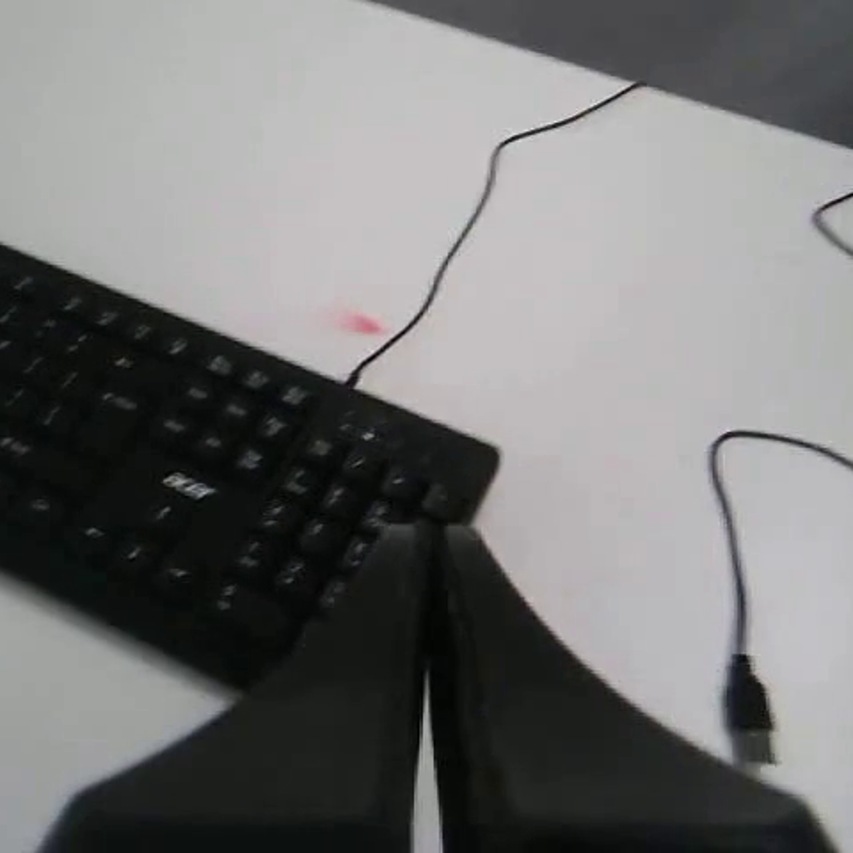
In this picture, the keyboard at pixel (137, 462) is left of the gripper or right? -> left
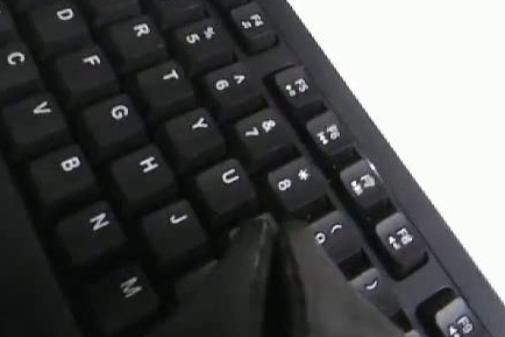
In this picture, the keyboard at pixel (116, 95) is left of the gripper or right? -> left
